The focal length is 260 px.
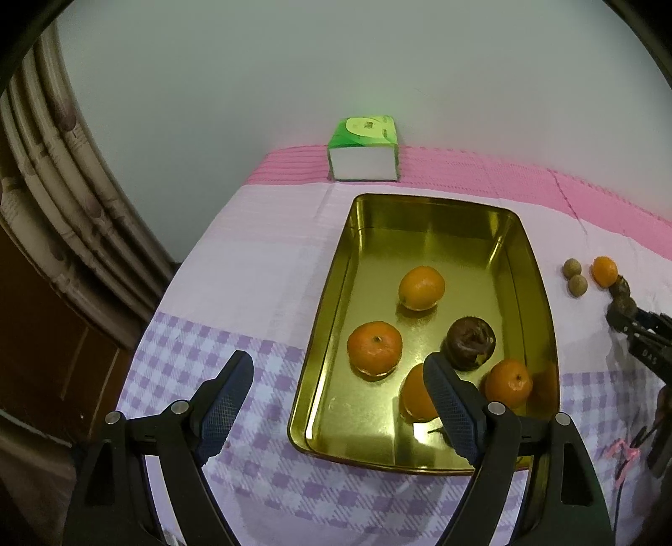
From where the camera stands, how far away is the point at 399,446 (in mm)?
155

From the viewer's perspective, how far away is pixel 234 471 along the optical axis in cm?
15.3

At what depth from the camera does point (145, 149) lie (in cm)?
49.9

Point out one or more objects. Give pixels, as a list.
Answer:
- glossy gold tin (332, 332)

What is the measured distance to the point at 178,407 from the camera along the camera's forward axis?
0.07 metres

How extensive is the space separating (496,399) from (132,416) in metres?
0.33

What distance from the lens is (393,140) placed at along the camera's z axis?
0.30m

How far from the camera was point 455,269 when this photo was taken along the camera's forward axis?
0.24 metres

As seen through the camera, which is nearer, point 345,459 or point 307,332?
point 345,459

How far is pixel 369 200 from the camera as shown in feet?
0.83

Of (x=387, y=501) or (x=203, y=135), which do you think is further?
(x=203, y=135)

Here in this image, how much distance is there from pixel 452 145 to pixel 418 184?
149 millimetres

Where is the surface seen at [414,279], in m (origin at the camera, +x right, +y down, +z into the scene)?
(0.063, -0.004, 0.202)

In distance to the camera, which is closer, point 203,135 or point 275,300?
point 275,300

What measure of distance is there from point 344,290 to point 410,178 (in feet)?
0.72

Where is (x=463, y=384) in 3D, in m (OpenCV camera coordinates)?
(0.047, 0.038, 0.084)

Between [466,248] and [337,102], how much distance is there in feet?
1.09

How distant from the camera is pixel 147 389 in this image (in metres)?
0.20
